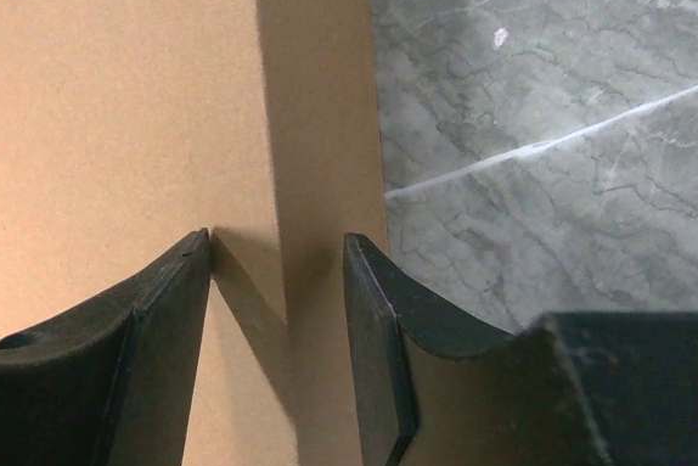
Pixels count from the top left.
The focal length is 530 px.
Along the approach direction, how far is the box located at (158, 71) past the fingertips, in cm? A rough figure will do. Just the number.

4

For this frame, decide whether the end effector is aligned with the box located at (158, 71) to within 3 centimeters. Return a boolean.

False

